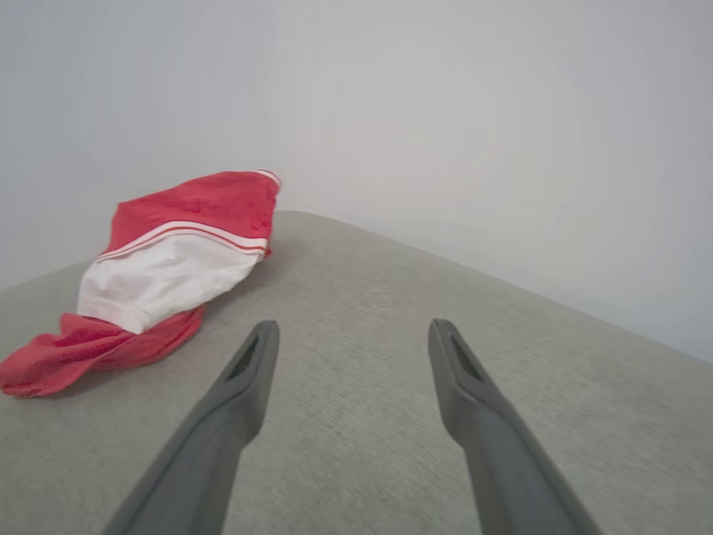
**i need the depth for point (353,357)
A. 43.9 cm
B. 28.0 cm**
B

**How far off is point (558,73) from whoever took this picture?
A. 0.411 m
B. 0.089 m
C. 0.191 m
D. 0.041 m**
A

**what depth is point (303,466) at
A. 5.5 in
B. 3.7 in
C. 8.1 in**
C

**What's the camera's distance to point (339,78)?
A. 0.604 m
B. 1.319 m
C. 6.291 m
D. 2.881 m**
A

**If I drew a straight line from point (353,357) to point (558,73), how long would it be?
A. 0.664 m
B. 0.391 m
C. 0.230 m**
B

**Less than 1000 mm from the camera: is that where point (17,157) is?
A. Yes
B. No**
A

